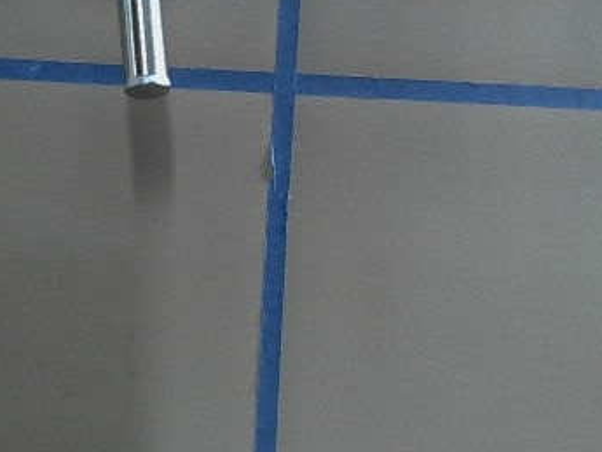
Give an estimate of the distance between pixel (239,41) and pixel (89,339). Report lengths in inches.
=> Approx. 6.1 inches
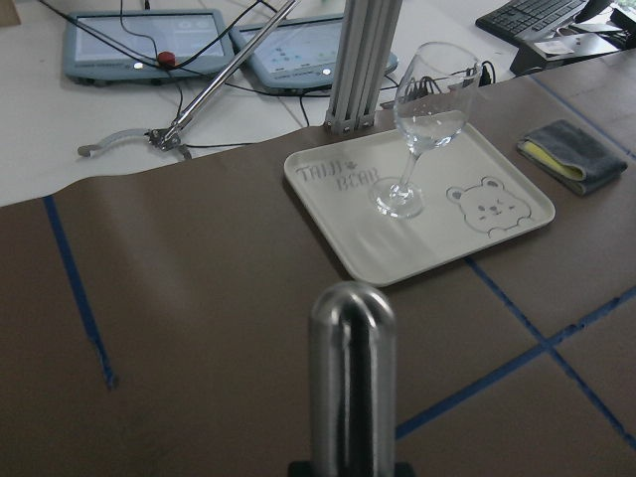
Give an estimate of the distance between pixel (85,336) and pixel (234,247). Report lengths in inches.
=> Approx. 6.1 inches
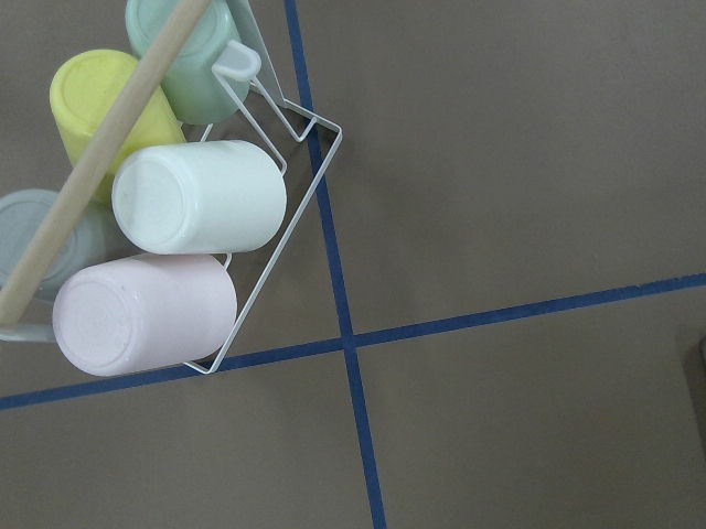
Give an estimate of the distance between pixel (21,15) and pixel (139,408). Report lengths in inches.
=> Approx. 14.6 inches
